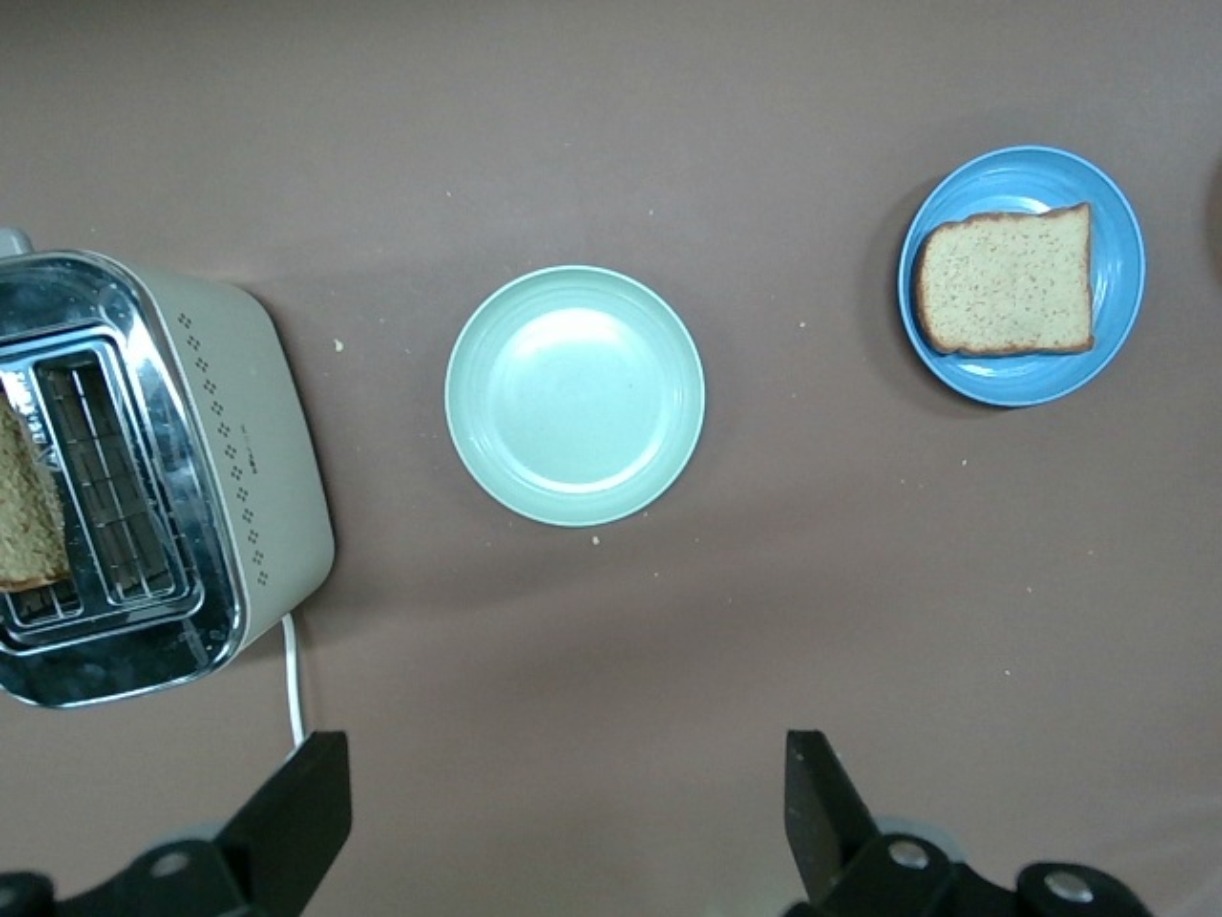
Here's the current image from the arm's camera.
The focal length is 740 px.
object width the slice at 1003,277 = 137 millimetres
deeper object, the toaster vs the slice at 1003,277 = the slice
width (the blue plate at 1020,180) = 193 millimetres
